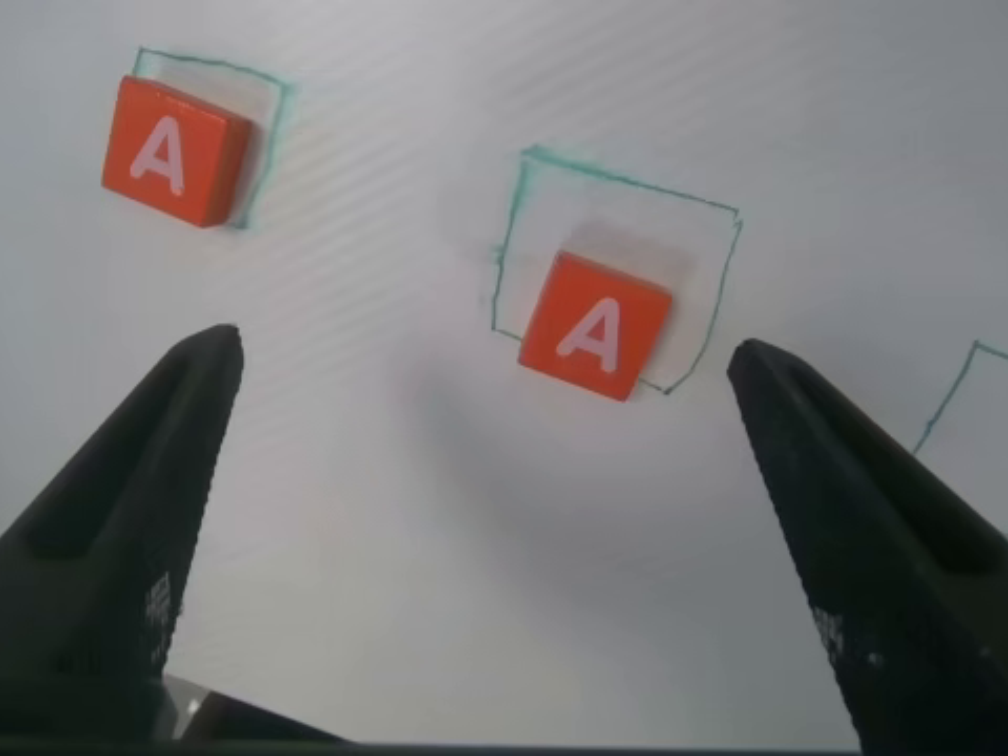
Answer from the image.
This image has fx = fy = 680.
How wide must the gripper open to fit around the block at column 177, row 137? 3.3 centimetres
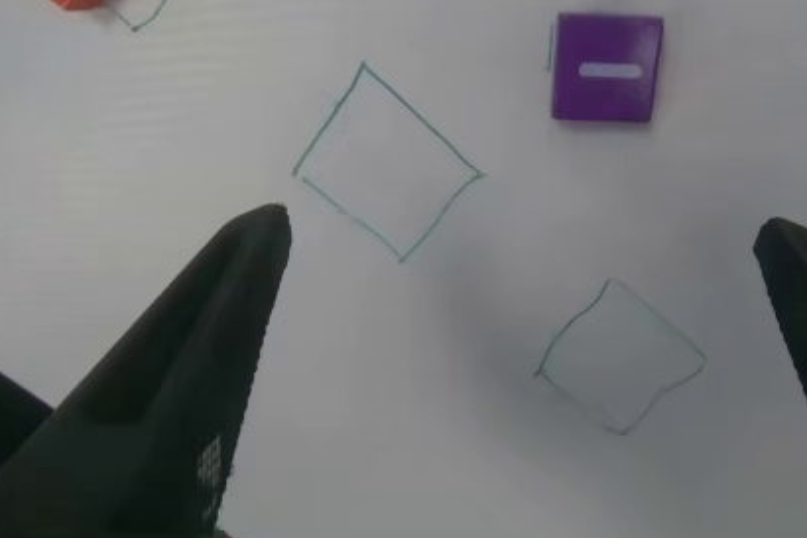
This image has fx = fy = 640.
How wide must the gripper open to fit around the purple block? 2.9 centimetres
